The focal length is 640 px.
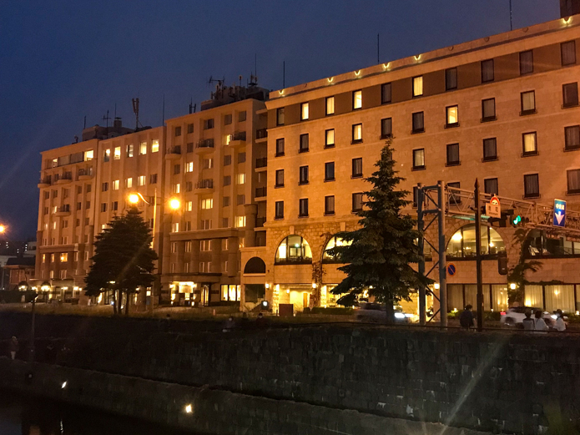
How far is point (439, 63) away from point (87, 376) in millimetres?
34043

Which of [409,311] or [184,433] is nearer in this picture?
[184,433]

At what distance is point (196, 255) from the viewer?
241ft

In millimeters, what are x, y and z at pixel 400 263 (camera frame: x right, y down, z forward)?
(5714, 2366, 33222)

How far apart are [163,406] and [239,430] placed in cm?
527

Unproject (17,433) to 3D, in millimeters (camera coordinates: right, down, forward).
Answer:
(-12752, 10077, 30505)

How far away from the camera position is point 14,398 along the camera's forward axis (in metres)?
38.9

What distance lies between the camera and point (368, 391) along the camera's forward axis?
24.3 metres

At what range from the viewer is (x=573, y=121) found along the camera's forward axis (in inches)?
1686

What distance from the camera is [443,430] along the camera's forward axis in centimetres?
2052

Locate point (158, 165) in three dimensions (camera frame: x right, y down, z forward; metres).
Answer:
(-16.37, -6.49, 79.76)

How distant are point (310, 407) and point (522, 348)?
8.71 m

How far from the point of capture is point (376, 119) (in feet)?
176

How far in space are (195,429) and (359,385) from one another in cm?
866

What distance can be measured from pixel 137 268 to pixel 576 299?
33.2 m

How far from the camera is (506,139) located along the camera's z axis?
46002 mm

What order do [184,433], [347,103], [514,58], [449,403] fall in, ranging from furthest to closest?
1. [347,103]
2. [514,58]
3. [184,433]
4. [449,403]

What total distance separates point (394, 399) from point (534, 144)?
91.2ft

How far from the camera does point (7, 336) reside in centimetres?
5373

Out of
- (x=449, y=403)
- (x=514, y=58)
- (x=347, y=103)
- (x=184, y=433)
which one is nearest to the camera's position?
(x=449, y=403)

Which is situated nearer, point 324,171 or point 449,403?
point 449,403

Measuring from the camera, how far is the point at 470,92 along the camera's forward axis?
47997mm

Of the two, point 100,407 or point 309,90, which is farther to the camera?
point 309,90
